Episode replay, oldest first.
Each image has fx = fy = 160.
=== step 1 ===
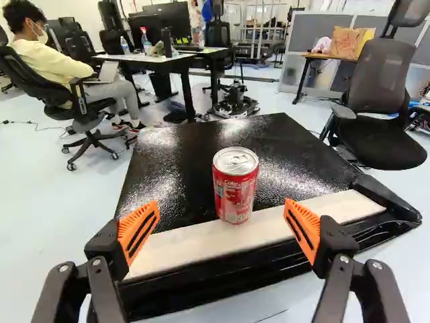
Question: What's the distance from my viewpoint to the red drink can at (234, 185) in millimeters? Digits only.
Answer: 183

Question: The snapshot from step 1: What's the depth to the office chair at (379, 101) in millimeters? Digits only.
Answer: 1088

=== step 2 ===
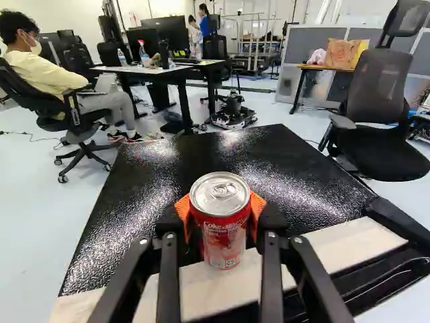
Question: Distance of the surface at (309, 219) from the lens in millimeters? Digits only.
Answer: 235

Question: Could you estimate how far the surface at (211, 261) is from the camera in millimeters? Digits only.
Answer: 175

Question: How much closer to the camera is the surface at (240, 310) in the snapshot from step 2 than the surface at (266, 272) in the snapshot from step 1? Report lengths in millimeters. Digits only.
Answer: 50

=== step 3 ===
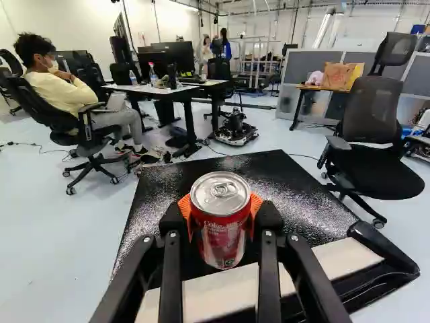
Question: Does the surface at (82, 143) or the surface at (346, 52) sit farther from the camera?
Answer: surface at (346, 52)

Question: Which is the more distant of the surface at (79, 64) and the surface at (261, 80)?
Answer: surface at (261, 80)

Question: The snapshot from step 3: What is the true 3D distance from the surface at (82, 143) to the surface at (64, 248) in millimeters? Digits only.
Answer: 832

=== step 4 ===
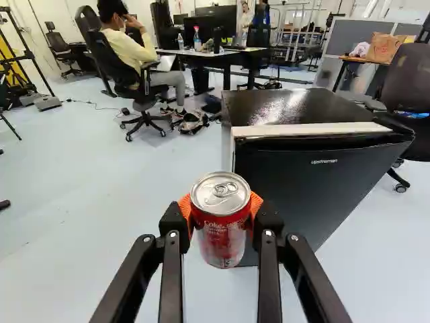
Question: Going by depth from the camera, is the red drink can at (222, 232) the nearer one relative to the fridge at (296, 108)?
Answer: Yes

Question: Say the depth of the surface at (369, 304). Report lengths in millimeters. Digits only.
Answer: 754

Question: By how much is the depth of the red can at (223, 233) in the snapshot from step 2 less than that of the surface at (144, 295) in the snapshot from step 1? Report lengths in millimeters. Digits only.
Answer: 49

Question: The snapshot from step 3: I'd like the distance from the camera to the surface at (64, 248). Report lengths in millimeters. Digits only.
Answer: 1087

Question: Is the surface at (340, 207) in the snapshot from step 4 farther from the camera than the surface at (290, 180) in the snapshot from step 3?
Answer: Yes

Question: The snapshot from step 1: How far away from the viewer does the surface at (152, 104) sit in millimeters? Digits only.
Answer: 2924

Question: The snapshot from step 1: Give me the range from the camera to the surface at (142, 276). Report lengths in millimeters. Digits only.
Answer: 190

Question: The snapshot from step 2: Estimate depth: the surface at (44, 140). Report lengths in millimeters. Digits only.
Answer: 2161

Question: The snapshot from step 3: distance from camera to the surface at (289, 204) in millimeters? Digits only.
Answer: 355

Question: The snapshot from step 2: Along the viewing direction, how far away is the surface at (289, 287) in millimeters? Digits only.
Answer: 169

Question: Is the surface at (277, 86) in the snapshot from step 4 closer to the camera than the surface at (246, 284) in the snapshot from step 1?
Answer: No

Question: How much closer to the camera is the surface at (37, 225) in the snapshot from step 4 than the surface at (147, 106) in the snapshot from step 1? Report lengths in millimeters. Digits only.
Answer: 1764

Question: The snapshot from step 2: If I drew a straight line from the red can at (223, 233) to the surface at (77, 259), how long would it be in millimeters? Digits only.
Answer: 197

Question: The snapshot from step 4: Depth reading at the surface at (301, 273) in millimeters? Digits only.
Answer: 102

